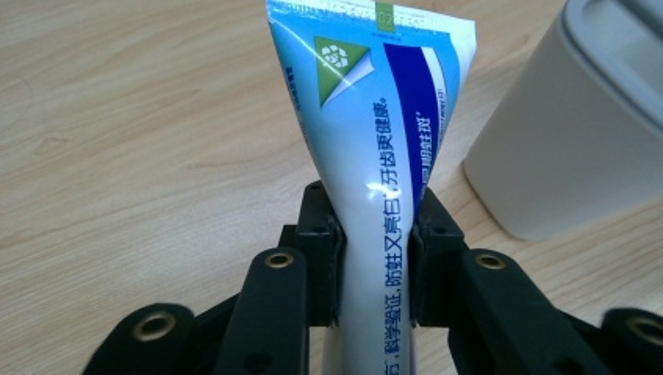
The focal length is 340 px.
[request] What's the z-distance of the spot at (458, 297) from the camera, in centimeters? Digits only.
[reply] 7.5
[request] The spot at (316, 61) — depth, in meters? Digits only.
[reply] 0.078
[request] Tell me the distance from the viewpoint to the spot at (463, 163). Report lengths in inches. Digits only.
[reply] 8.7
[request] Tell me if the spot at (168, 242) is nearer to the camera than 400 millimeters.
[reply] Yes
